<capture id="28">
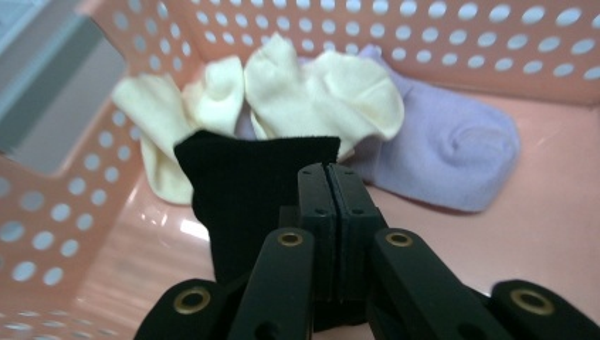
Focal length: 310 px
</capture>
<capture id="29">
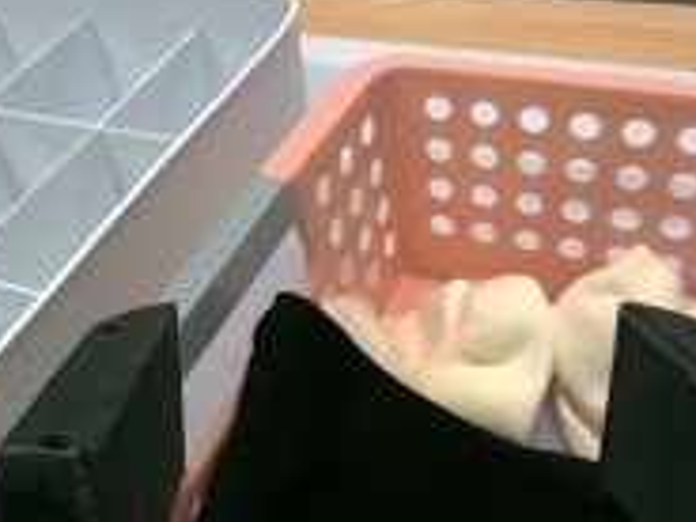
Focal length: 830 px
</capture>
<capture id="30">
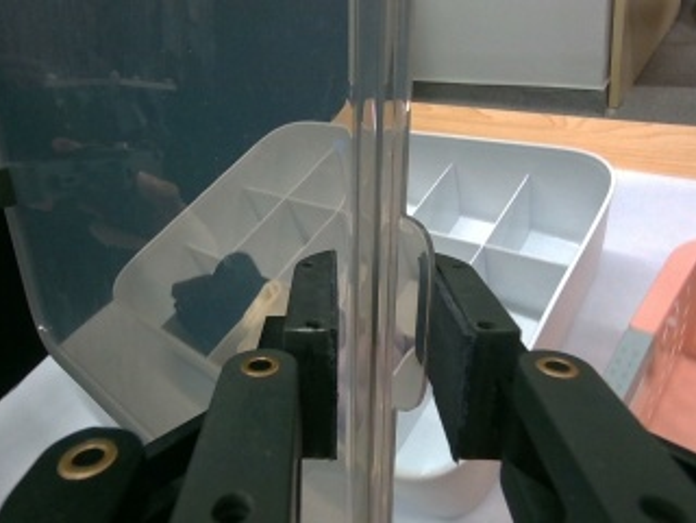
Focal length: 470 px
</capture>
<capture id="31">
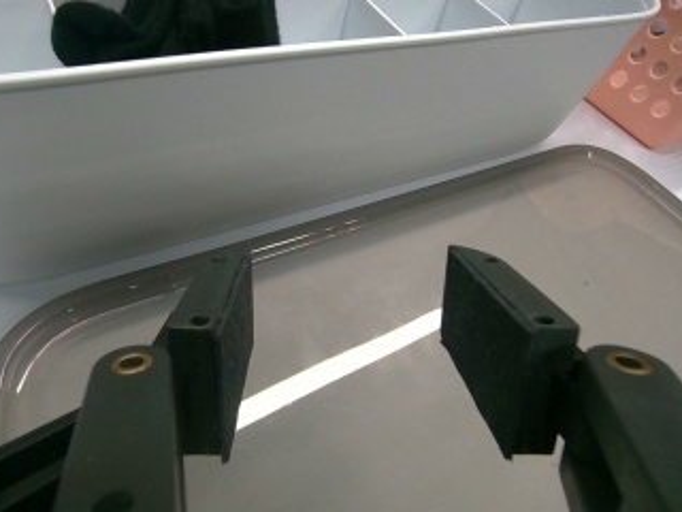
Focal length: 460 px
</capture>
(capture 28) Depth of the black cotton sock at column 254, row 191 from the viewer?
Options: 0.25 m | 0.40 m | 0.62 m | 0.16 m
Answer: 0.16 m
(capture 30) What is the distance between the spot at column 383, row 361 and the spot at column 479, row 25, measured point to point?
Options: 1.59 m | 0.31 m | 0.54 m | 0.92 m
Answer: 1.59 m
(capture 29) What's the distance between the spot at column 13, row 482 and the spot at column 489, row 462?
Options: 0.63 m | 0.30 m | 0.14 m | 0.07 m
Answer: 0.14 m
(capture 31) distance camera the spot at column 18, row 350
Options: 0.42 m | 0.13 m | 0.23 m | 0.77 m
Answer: 0.13 m
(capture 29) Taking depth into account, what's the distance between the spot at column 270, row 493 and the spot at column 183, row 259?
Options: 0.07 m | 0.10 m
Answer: 0.10 m
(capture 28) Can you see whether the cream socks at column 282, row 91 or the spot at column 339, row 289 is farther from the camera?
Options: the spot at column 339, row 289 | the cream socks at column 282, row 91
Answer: the cream socks at column 282, row 91
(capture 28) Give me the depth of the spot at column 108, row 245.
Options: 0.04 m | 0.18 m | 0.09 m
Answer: 0.18 m
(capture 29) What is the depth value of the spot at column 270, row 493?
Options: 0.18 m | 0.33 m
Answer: 0.18 m
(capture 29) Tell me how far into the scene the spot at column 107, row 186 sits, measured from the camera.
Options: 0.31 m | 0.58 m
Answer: 0.31 m
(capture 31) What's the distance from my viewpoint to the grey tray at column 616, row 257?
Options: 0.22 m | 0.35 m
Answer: 0.22 m
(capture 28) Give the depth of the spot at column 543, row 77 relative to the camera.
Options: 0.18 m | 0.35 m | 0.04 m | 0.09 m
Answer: 0.18 m
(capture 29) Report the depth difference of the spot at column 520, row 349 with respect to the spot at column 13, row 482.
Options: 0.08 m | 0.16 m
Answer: 0.16 m
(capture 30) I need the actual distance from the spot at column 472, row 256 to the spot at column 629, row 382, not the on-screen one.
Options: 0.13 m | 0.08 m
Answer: 0.13 m
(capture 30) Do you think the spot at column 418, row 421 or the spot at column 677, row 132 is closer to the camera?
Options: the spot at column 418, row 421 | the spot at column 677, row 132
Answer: the spot at column 418, row 421
